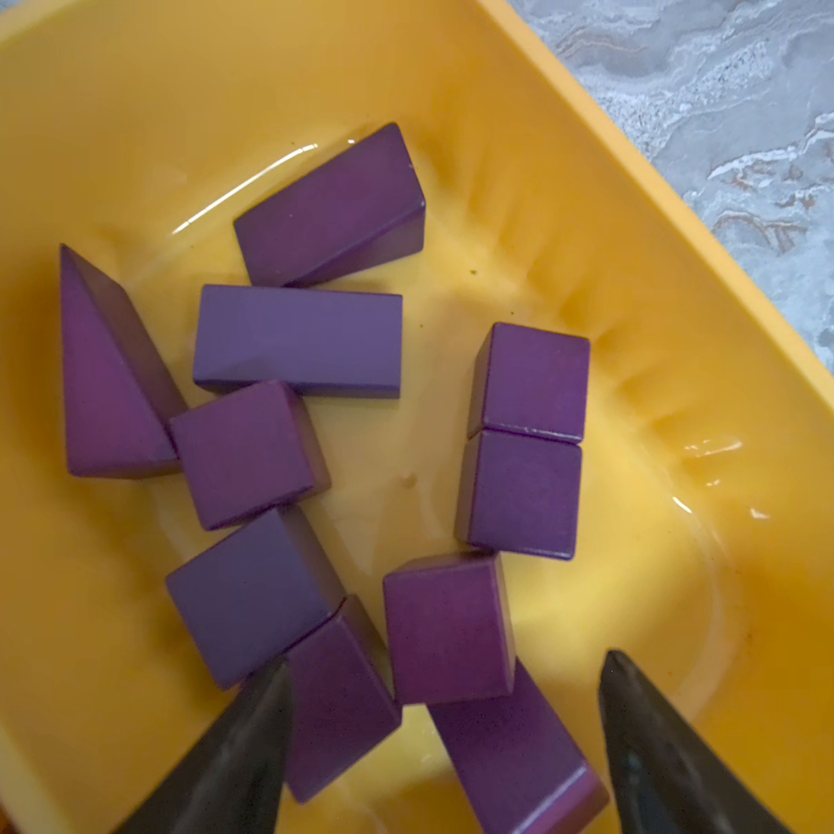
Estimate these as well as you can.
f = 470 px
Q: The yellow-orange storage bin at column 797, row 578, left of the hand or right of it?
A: Right.
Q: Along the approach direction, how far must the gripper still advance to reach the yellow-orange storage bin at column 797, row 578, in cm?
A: Roughly 4 cm ahead of the tips.
